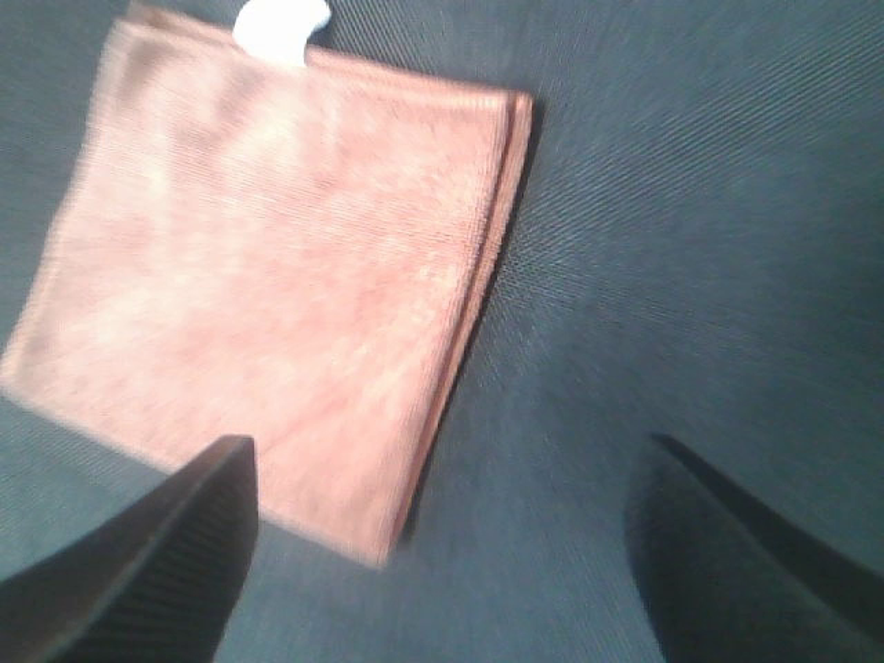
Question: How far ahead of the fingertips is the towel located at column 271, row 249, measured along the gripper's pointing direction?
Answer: 14.7 centimetres in the pointing direction.

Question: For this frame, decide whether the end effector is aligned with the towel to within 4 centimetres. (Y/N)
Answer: N

